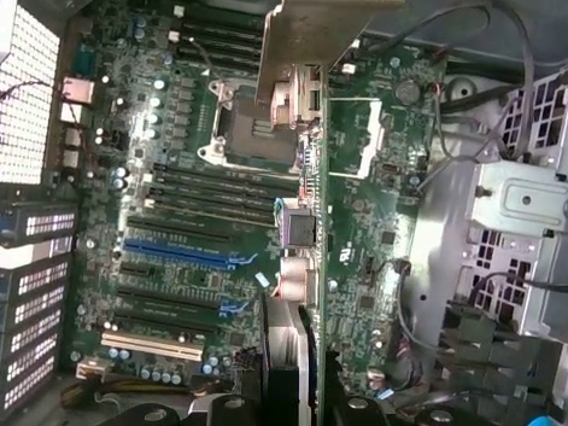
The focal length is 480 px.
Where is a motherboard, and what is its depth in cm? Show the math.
Position in the image: (192, 182)
Edge pixels: (70, 177), (413, 233)
Span in the image = sqrt((413 - 70)^2 + (233 - 177)^2) = 348 px
True span ≈ 29.5 cm
Depth = focal length * true span / span in the image = 480 * 29.5 / 348 = 40.7 cm
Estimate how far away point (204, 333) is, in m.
0.408
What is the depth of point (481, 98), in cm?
41.4
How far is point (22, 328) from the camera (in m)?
0.329
